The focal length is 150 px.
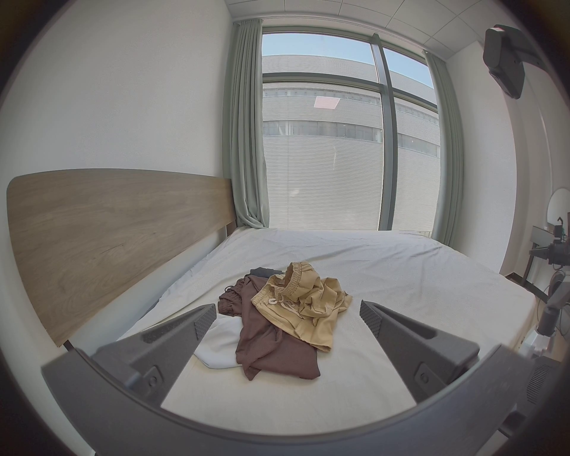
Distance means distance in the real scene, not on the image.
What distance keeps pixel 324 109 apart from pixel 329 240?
135.4 centimetres

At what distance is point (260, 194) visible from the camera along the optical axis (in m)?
1.388

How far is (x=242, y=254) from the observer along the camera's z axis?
35.14 inches

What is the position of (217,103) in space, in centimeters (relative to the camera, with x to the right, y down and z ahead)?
(-59.1, -108.4, 104.5)

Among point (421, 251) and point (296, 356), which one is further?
point (421, 251)

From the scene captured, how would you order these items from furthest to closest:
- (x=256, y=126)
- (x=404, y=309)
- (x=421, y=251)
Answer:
(x=256, y=126) → (x=421, y=251) → (x=404, y=309)

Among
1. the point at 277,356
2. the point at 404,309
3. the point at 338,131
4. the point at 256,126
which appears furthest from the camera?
the point at 338,131

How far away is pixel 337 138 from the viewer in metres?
1.422

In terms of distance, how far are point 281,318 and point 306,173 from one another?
4.620 ft

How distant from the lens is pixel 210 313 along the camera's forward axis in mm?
87

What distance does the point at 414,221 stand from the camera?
4.863 feet

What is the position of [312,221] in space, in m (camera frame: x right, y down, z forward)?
(0.297, -0.068, 1.635)

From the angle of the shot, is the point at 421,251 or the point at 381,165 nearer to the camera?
the point at 421,251

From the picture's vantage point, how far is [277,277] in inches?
21.27

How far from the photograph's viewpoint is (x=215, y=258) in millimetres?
818

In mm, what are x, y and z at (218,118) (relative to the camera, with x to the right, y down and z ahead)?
(-586, -962, 1106)

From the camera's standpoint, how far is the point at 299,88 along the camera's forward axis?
1291mm

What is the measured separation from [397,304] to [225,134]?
66.05 inches

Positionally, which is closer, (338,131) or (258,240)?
(258,240)

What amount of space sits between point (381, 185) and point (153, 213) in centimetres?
195.6

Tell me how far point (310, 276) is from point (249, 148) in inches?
49.00

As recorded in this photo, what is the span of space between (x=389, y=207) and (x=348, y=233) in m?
0.587

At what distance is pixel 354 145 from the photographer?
56.41 inches
